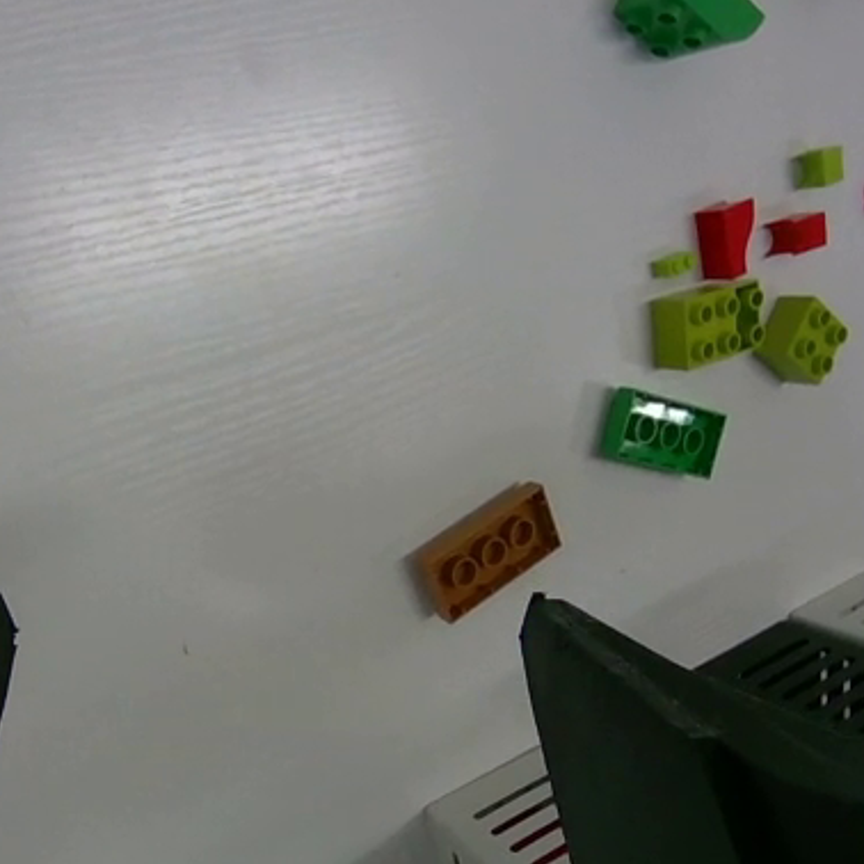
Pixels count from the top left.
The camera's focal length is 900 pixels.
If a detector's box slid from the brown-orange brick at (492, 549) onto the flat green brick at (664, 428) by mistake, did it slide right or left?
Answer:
right
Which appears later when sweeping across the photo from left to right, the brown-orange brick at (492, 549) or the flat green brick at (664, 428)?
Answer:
the flat green brick
